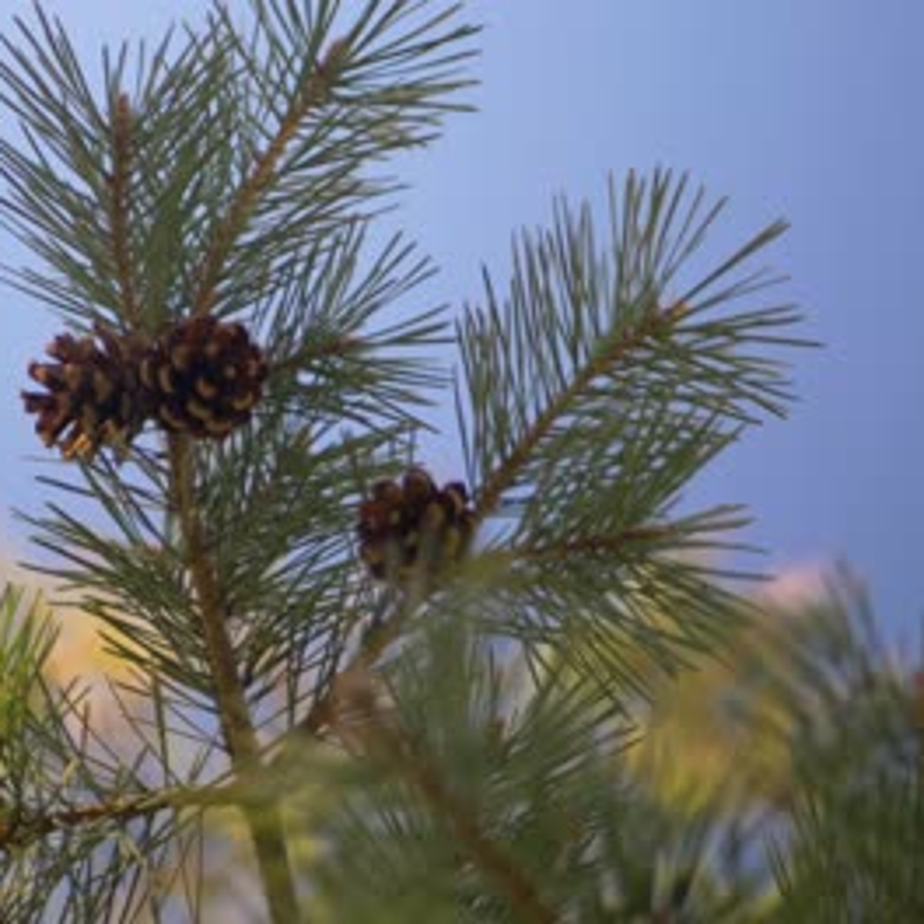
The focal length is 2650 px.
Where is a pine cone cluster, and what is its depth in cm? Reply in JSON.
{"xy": [145, 386], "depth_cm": 91.0}
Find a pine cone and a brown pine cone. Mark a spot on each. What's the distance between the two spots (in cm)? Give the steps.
Pine cone: pixel (89, 393), depth ~ 92.9 cm
Brown pine cone: pixel (414, 526), depth ~ 87.8 cm
Difference in the image plane ~ 12.2 cm
Depth difference = 92.9 - 87.8 = 5.1 cm
Total distance = sqrt(difference in the image plane**2 + depth difference**2) = sqrt(12.2**2 + 5.1**2) = 13.2 cm
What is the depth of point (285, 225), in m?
0.99
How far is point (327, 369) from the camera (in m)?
0.99
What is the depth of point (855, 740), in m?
0.56
